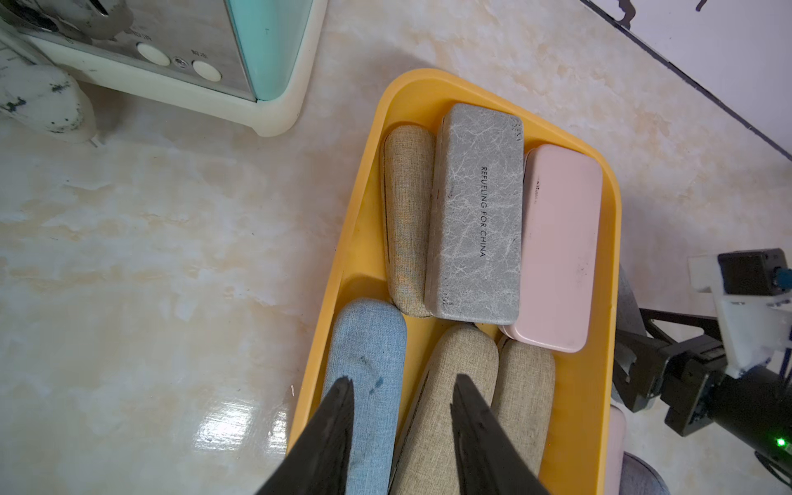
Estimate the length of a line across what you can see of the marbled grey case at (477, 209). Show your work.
Real size ≈ 15.6 cm
Opposite edges: (470, 321), (484, 108)
Apparent size = √((484 - 470)² + (321 - 108)²) = 213 px
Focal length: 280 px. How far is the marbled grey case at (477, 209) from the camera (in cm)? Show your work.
Distance = focal length × real size / apparent size = 280 × 15.6 / 213 = 20.5 cm
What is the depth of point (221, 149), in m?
0.222
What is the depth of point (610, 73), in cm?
38.3
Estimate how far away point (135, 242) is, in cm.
19.9
